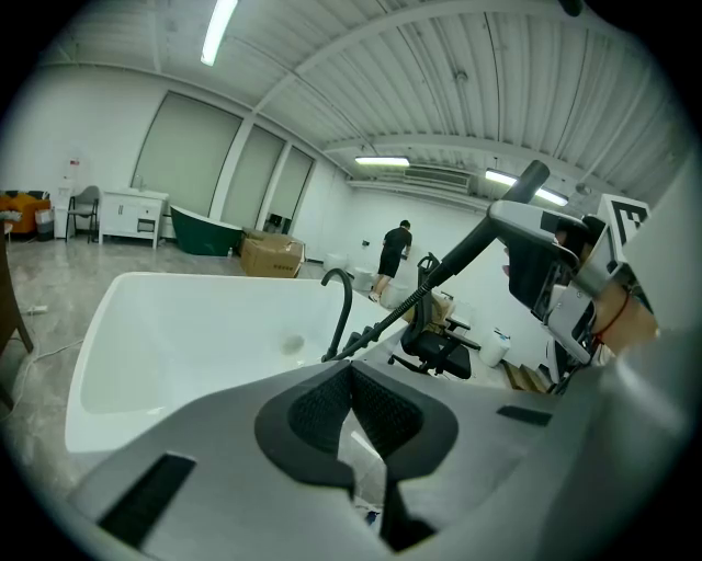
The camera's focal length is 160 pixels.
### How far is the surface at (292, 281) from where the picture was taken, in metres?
Roughly 1.076 m

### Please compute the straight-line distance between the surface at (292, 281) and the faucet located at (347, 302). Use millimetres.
Roughly 720 mm

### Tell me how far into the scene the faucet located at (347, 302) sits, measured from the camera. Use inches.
Roughly 18.4 in

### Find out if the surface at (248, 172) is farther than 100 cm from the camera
Yes

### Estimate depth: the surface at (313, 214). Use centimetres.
Roughly 414.1 cm

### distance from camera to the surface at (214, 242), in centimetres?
Roughly 227.2 cm

